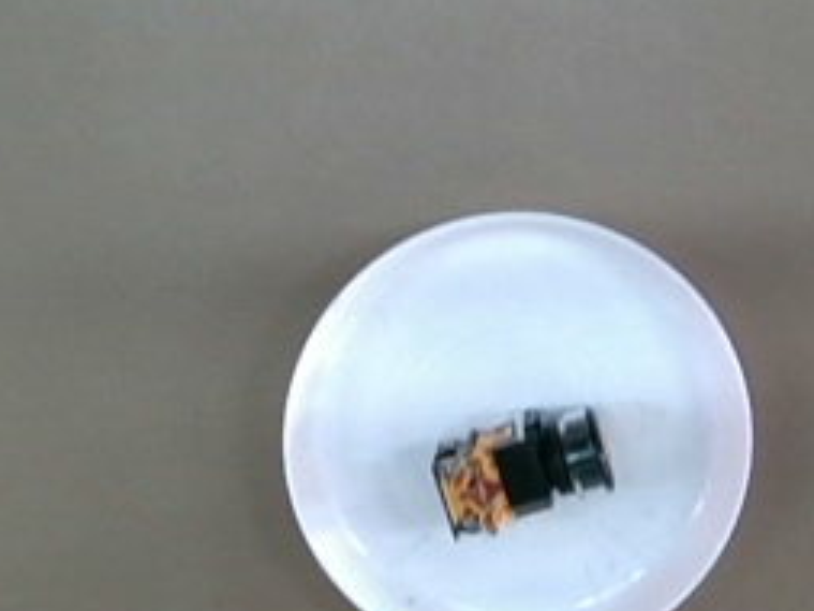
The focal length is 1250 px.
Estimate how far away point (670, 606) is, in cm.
50.2
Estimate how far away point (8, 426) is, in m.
0.503
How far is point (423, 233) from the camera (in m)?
0.496
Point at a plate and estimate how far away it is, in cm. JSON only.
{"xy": [487, 319], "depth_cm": 49.8}
